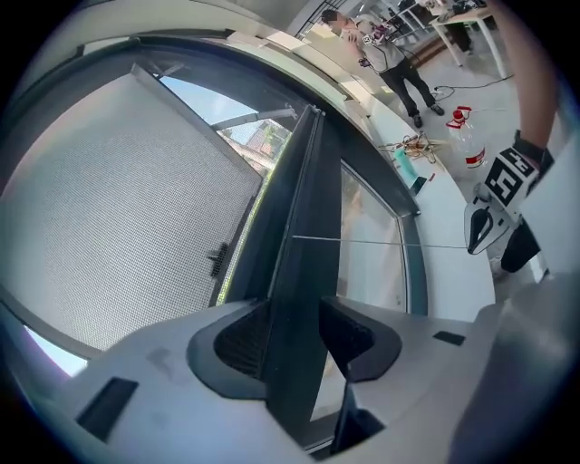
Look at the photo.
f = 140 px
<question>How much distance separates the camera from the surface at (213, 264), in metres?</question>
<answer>0.393 m</answer>
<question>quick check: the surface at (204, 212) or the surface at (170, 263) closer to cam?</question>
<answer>the surface at (170, 263)</answer>
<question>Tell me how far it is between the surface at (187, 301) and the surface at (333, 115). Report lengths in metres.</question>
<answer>0.698 m</answer>
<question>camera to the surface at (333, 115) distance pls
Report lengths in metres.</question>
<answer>0.330 m</answer>
